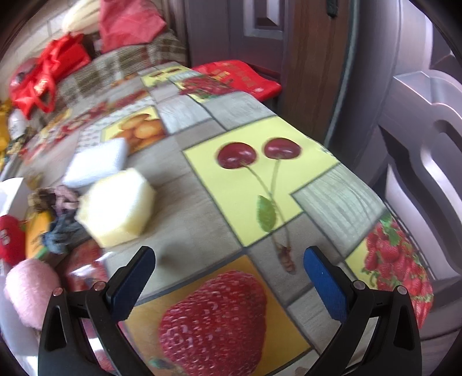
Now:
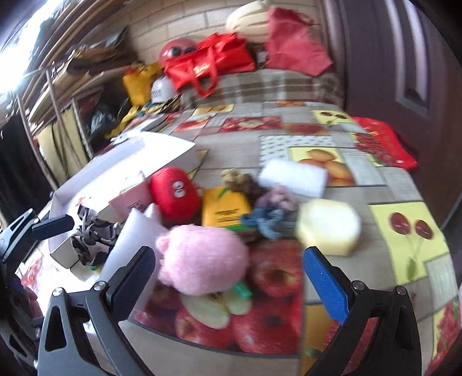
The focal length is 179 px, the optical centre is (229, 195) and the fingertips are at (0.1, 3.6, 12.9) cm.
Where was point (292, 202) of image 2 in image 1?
[72, 200]
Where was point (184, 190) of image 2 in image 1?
[8, 236]
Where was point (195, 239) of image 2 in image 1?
[12, 282]
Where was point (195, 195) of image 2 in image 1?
[20, 233]
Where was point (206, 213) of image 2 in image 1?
[27, 247]
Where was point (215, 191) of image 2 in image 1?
[31, 220]
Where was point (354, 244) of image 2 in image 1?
[142, 218]
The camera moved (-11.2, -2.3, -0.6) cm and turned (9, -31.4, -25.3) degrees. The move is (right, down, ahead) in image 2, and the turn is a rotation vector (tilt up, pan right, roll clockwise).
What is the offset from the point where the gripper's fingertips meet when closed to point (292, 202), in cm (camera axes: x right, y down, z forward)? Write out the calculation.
In image 1: (72, 200)
Lens distortion: too large to triangulate
Depth ≈ 16.6 cm
Right of the camera ≈ 6.2 cm
Down from the camera ≈ 0.7 cm
From the fingertips = (right, down, depth) - fingertips = (6.2, 0.7, 16.6) - (0.1, 3.6, 12.9) = (6.1, -2.9, 3.7) cm
If I closed now, would that point be between the fingertips? no
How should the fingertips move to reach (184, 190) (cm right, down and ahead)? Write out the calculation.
In image 1: (8, 236)
Lens distortion: too large to triangulate
Depth ≈ 17.3 cm
Right of the camera = (x - centre x) × depth / focal length = (184 - 229) × 17.3 / 179 = -4.3 cm
Down from the camera = (y - centre y) × depth / focal length = (190 - 195) × 17.3 / 179 = -0.5 cm
From the fingertips = (right, down, depth) - fingertips = (-4.3, -0.5, 17.3) - (0.1, 3.6, 12.9) = (-4.4, -4.1, 4.4) cm
If I closed now, would that point be between the fingertips? no
